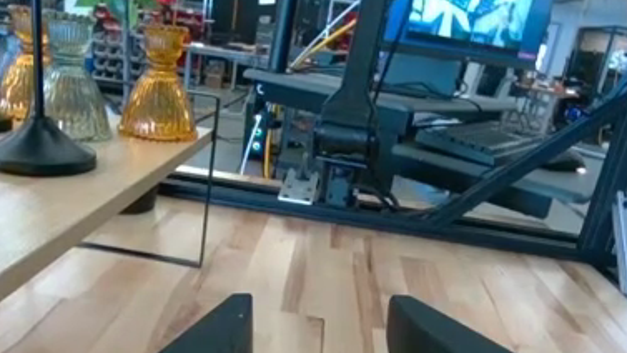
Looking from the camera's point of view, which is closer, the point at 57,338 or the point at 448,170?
the point at 57,338

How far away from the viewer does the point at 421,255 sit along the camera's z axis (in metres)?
0.63

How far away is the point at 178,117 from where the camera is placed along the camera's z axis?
56.1cm

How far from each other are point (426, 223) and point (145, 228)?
366 mm

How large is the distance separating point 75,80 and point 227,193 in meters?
0.26

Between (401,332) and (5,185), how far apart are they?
339 mm

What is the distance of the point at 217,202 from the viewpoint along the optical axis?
675 millimetres

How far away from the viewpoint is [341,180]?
0.73 m

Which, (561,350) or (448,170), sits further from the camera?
(448,170)

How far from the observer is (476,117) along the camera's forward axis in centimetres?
109.6

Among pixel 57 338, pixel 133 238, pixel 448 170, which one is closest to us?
pixel 57 338

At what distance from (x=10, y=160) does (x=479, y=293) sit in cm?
46.0

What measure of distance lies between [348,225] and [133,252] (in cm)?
28.8

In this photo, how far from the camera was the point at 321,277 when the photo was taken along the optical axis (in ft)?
1.76

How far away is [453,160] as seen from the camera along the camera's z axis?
854 mm

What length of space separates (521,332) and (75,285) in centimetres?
40.7

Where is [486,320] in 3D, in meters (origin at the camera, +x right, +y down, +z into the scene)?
(0.165, 0.138, 0.517)

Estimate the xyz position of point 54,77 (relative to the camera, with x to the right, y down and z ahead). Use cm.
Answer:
(-22.8, -8.7, 46.4)

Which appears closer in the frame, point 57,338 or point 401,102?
point 57,338

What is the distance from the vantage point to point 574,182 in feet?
2.73

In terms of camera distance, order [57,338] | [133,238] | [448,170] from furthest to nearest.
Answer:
[448,170], [133,238], [57,338]

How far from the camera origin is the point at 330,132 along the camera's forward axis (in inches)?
28.10

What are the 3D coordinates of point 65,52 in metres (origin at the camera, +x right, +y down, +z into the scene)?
(-0.218, -0.109, 0.467)
